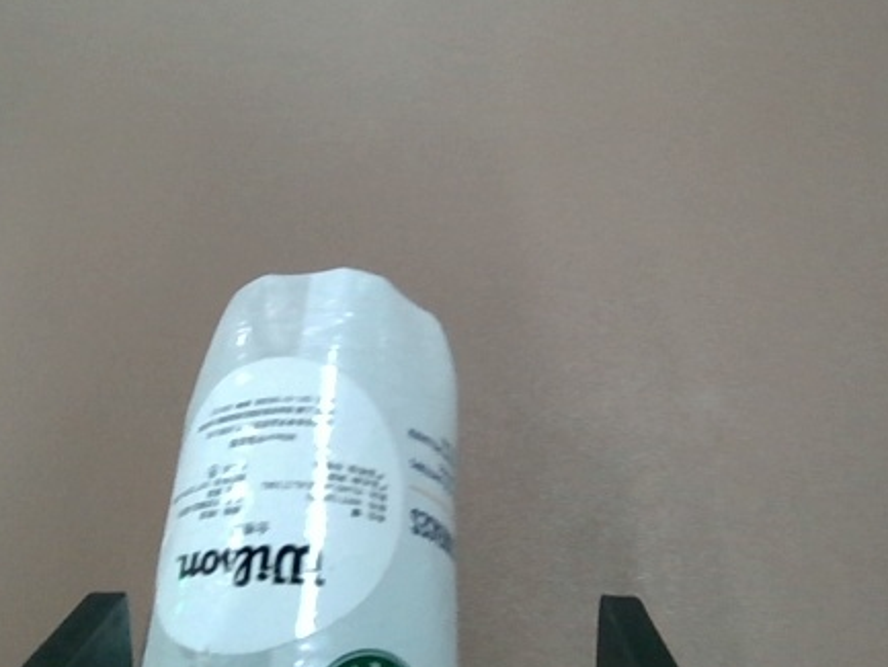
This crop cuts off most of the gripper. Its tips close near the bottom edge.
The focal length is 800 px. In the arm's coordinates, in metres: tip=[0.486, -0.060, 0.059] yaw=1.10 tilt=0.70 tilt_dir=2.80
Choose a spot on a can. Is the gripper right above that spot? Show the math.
Can: at (310, 559)
Spot straight below the gripper: (367, 645)
Error right in the image: about -0.012 m
Error up in the image: about 0.019 m
Image right, in the arm's axes = (cos(yaw), sin(yaw)) = (cos(1.10), sin(1.10)) = (0.454, 0.891)
Image up, in the arm's axes = (-sin(yaw), cos(yaw)) = (-0.891, 0.454)
Move = error right * image right + error up * image up = -0.012 * (0.454, 0.891) + 0.019 * (-0.891, 0.454) = (-0.022, -0.002) m
Goal = tip + move = (0.486, -0.060) + (-0.022, -0.002) = (0.464, -0.062) m
Length of the move = sqrt((-0.022)^2 + (-0.002)^2) = 0.022 m
Lined up (within 0.02 m)? 0.022 >= 0.02, so no
